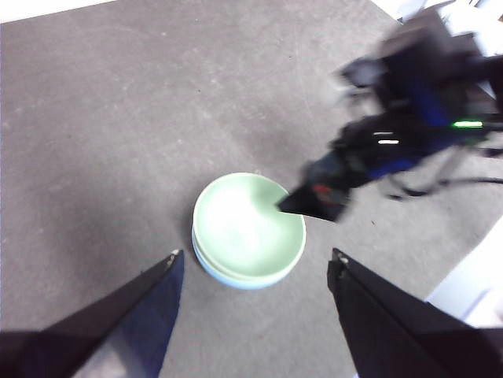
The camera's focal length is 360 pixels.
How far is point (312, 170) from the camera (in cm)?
39.3
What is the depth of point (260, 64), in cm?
73.4
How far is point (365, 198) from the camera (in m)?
0.598
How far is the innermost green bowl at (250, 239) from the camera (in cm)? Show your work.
Real size ≈ 14.4 cm
Edge pixels: (193, 225), (304, 225)
Size in pixels = 304 - 193 = 111 px
Depth = focal length × real size / size in pixels = 360 × 14.4 / 111 = 46.7 cm
